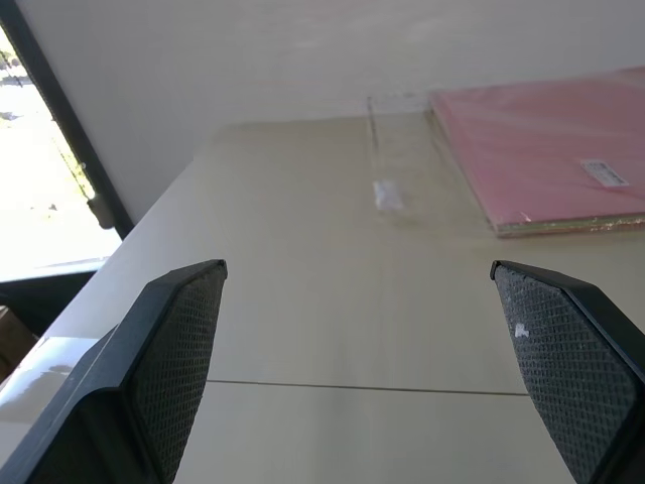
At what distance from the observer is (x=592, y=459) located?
0.064m

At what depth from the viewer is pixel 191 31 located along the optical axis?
761mm

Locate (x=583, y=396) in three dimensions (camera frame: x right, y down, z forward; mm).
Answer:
(44, 26, 67)

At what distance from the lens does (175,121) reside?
33.51 inches

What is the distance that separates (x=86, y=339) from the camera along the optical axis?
0.946ft

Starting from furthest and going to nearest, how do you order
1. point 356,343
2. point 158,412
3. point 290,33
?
point 290,33 → point 356,343 → point 158,412

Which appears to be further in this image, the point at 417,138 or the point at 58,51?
the point at 58,51

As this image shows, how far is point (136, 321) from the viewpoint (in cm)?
6.6

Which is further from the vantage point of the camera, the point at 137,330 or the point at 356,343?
the point at 356,343

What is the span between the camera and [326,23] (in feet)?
2.460

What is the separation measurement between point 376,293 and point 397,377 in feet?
0.226

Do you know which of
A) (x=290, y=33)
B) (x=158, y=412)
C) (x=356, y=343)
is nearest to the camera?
(x=158, y=412)

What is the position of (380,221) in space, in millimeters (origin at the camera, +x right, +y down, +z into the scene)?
(49, -19, 347)

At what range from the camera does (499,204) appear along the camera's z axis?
331 mm

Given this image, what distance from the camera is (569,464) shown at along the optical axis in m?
0.070

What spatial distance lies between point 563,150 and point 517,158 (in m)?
0.045

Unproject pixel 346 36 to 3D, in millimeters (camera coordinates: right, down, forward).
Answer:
(42, -394, 758)

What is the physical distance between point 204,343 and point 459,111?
0.498m

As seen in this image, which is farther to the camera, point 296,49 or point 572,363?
point 296,49

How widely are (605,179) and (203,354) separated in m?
0.370

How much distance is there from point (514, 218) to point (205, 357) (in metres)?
0.289

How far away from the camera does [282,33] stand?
2.490ft

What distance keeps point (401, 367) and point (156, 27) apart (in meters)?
0.812
